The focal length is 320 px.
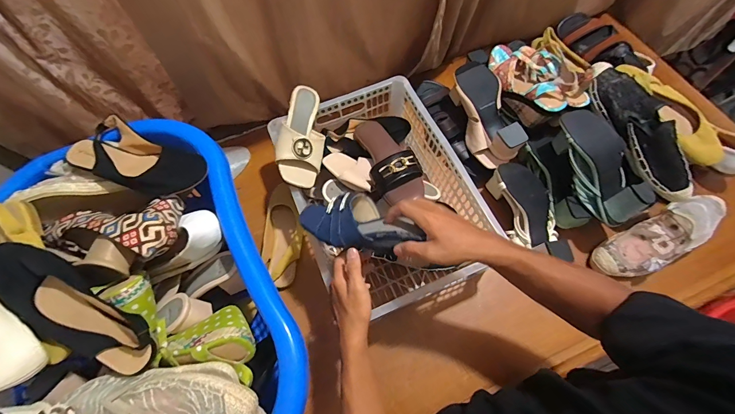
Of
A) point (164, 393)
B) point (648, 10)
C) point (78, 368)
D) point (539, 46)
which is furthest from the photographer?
point (648, 10)

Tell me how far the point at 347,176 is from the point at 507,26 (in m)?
0.610

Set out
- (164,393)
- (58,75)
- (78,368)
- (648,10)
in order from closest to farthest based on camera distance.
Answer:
(164,393)
(78,368)
(58,75)
(648,10)

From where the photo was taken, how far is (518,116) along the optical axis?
2.367 feet

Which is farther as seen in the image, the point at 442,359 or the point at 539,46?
the point at 539,46

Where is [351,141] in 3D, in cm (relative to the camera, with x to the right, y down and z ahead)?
(-3.5, -14.2, 69.9)

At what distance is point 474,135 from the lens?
2.292ft

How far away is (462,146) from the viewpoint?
28.74 inches

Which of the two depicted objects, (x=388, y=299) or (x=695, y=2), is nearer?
(x=388, y=299)

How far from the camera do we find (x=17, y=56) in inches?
19.16

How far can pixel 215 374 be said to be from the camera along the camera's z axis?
39.9 cm

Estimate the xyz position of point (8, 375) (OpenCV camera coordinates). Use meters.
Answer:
(-0.419, 0.197, 0.372)

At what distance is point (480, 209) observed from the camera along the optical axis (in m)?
0.582

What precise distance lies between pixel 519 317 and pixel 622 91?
478 mm

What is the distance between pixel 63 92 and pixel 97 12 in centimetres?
16.0

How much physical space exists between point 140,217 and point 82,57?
0.383 metres

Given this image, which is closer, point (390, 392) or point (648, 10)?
point (390, 392)

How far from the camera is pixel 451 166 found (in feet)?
2.102

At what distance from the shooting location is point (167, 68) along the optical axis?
22.92 inches

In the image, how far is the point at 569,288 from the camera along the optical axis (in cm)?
39.0

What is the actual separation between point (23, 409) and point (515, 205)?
0.814 m

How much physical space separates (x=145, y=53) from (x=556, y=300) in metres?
0.805

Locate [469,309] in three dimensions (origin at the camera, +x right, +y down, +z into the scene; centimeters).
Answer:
(20.2, 20.5, 63.4)
